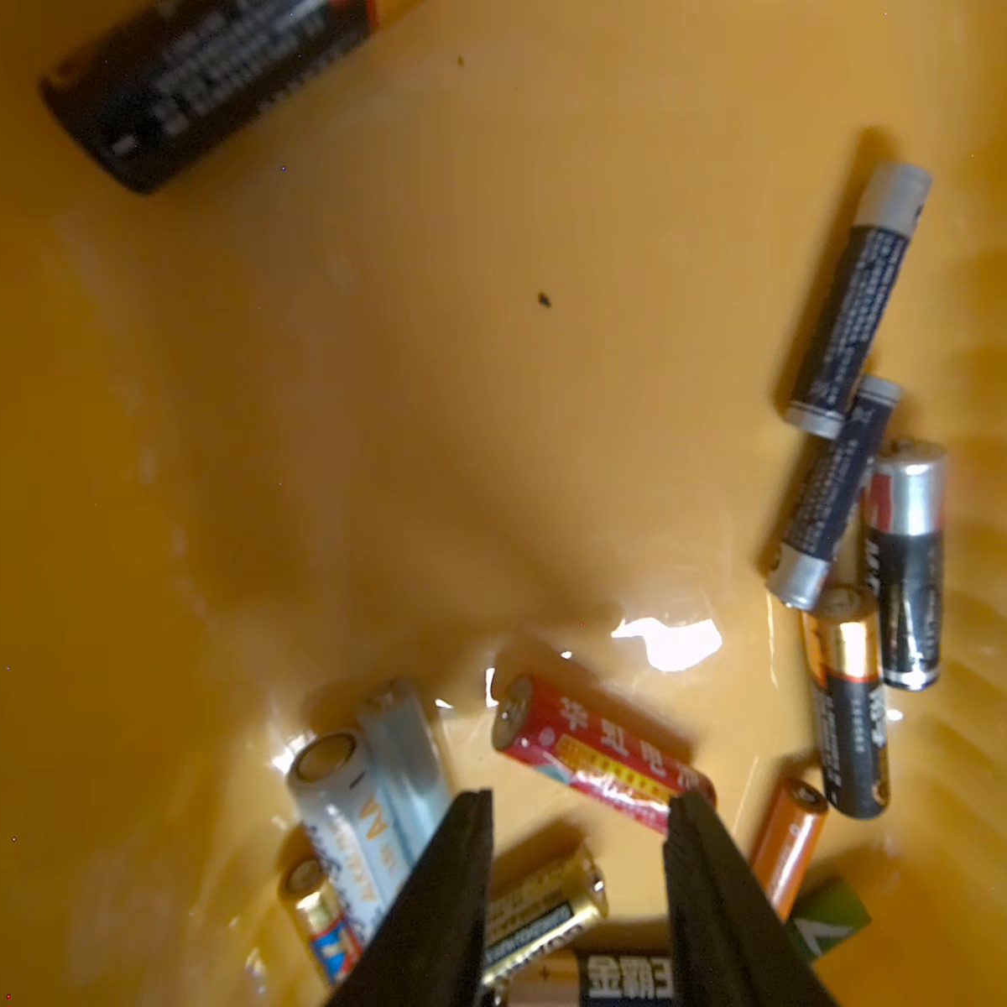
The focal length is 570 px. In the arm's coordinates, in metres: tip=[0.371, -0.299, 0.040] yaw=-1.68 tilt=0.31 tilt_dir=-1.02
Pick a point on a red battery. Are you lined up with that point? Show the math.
Red battery: at (597, 757)
Spot straight below the gripper: (573, 775)
Error right in the picture ≈ 0.005 m
Error up in the picture ≈ 0.002 m
Picture right, in the arm's axes = (cos(yaw), sin(yaw)) = (cos(-1.68), sin(-1.68)) = (-0.109, -0.994)
Picture up, in the arm's axes = (-sin(yaw), cos(yaw)) = (0.994, -0.109)
Move = error right × picture right + error up × picture up = 0.005 × (-0.109, -0.994) + 0.002 × (0.994, -0.109) = (0.001, -0.005) m
Goal = tip + move = (0.371, -0.299) + (0.001, -0.005) = (0.372, -0.304) m
Length of the move = √(0.001² + (-0.005)²) = 0.005 m
Lined up (within 0.02 m)? 0.005 < 0.02, so yes
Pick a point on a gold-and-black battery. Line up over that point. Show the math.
Gold-and-black battery: at (550, 892)
Spot straight below the gripper: (573, 775)
Error right in the picture ≈ -0.005 m
Error up in the picture ≈ -0.029 m
Picture right, in the arm's axes = (cos(yaw), sin(yaw)) = (cos(-1.68), sin(-1.68)) = (-0.109, -0.994)
Picture up, in the arm's axes = (-sin(yaw), cos(yaw)) = (0.994, -0.109)
Move = error right × picture right + error up × picture up = -0.005 × (-0.109, -0.994) + (-0.029) × (0.994, -0.109) = (-0.028, 0.008) m
Goal = tip + move = (0.371, -0.299) + (-0.028, 0.008) = (0.343, -0.291) m
Length of the move = √((-0.028)² + 0.008²) = 0.029 m
Lined up already (within 0.02 m)? 0.029 ≥ 0.02, so no
